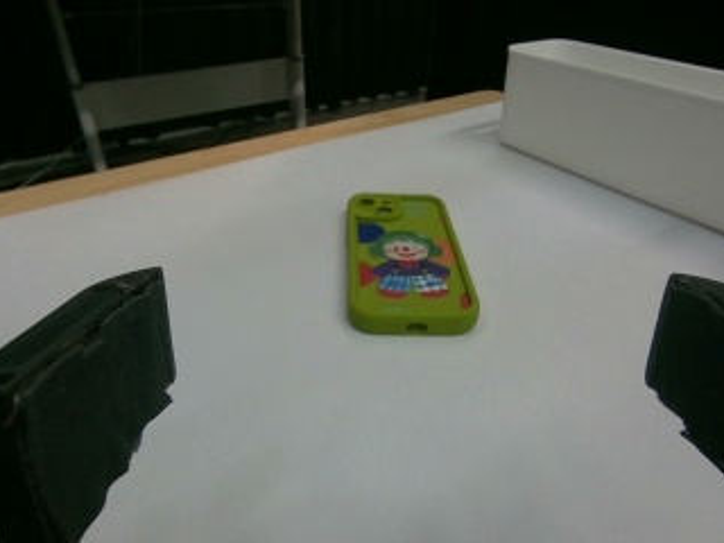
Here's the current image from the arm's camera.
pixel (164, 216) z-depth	37.5 centimetres
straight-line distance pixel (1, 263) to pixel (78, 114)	141.8 centimetres
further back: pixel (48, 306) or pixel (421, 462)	pixel (48, 306)
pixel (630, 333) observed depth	28.1 centimetres
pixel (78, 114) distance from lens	149.6 centimetres
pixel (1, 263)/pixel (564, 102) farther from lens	pixel (564, 102)
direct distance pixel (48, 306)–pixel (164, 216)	11.5 centimetres
